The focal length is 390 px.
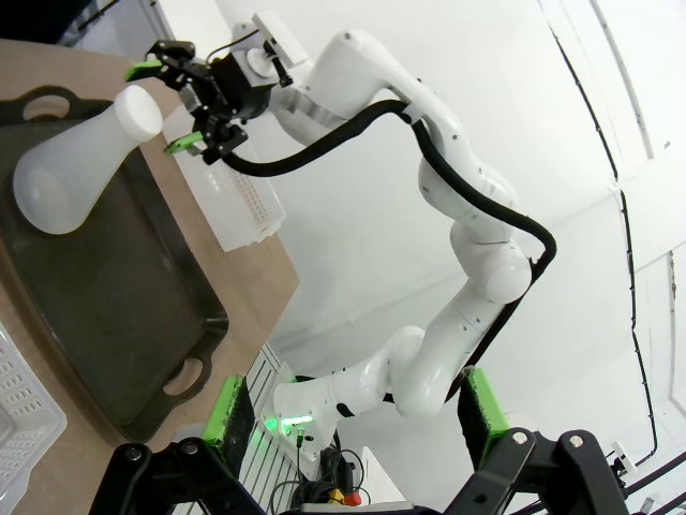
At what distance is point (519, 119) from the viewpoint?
1.375 meters

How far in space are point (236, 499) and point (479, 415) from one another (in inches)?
2.81

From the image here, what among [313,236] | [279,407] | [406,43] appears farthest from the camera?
[313,236]

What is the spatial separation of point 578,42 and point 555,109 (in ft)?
1.116

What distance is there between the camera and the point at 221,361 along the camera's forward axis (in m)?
0.545

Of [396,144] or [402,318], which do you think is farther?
[402,318]

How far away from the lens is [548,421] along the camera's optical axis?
184.7 centimetres

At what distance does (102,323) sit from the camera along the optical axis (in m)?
0.364

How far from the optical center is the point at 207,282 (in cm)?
55.6

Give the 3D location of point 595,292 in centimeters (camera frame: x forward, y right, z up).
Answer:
(160.2, 122.0, -14.3)

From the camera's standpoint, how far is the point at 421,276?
1654 mm

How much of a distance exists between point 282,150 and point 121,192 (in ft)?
3.235

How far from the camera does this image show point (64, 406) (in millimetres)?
279

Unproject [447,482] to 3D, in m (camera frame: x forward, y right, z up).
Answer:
(1.954, 0.610, -1.267)

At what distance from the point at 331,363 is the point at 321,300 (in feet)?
1.124

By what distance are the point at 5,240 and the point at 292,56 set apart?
0.340m

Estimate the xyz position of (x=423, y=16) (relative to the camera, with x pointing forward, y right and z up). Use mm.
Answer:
(1225, 304, 910)

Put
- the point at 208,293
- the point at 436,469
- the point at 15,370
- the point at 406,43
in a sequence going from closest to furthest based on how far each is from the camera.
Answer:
the point at 15,370
the point at 208,293
the point at 406,43
the point at 436,469

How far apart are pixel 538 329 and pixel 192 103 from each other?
1.776 meters

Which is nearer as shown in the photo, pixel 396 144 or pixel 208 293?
pixel 208 293

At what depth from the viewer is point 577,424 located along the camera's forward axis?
1.853 meters

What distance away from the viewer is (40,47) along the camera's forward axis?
0.369 meters

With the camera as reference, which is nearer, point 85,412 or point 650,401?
point 85,412
